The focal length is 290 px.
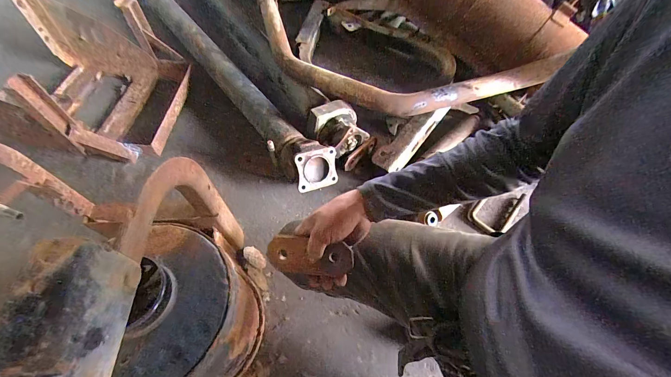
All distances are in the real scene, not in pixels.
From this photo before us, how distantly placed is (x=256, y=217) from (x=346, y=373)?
44.4cm

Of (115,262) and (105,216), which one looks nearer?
(115,262)

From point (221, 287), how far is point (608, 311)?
1.463 feet

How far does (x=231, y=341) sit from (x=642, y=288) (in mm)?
499

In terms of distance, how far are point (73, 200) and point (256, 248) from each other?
14.80 inches

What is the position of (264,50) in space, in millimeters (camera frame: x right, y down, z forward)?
(-263, -516, 1094)

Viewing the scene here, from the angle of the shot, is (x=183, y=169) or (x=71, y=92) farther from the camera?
(x=71, y=92)

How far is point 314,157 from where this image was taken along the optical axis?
2.477ft

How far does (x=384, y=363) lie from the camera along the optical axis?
63.2cm

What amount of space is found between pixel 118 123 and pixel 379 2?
991mm

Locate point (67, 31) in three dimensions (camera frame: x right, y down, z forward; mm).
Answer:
(-920, -538, 1007)

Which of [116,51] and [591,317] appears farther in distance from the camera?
[116,51]

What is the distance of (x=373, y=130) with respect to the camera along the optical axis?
3.207 ft

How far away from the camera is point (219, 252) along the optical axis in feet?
1.58

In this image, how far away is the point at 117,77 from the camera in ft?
3.55

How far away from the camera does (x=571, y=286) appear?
214mm

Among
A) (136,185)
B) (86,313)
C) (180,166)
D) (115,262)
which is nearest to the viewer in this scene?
(86,313)

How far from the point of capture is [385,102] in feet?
2.69

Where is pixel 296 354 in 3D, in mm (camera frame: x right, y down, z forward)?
(-85, 362, 640)

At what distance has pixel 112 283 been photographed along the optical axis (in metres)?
0.25

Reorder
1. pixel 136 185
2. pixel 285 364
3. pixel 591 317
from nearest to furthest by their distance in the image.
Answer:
pixel 591 317 < pixel 285 364 < pixel 136 185

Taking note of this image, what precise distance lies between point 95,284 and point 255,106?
2.536 ft

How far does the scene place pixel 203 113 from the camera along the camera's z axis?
969 millimetres
